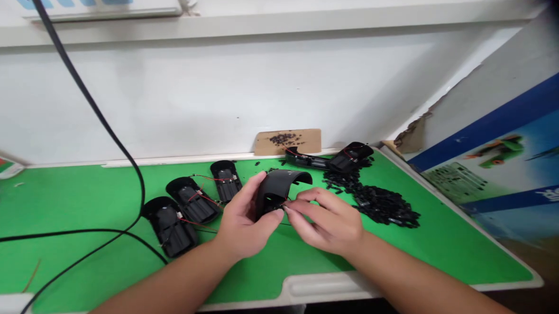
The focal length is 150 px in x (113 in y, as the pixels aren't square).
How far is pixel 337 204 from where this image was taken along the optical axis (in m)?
0.199

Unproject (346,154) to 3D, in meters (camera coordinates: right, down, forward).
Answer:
(0.169, -0.008, 0.445)

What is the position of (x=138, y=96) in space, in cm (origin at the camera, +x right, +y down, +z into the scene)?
(-27.2, -15.8, 25.3)

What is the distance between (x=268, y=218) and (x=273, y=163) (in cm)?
25.1

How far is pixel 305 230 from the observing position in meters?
0.198

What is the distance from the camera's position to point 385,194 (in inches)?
14.83

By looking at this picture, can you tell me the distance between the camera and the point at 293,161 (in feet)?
1.346

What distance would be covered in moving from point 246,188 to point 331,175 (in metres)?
0.282

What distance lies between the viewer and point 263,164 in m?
0.417

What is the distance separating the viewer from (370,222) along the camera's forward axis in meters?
0.326

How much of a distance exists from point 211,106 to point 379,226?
0.452 metres

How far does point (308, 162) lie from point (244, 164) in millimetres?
174

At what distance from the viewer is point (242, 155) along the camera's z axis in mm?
438

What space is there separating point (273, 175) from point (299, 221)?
0.086 m

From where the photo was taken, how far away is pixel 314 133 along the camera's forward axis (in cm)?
43.4

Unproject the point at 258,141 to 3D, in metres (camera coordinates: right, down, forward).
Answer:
(-0.058, -0.055, 0.410)

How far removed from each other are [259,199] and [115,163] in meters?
0.470

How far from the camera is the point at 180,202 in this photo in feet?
0.895
